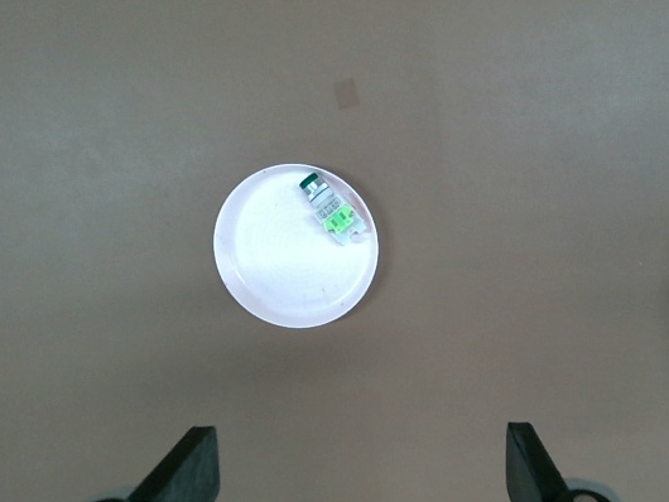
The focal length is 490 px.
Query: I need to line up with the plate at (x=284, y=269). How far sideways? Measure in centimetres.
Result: Left: 11.9 centimetres.
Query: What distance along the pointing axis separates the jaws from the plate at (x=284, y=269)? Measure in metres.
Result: 0.402 metres.
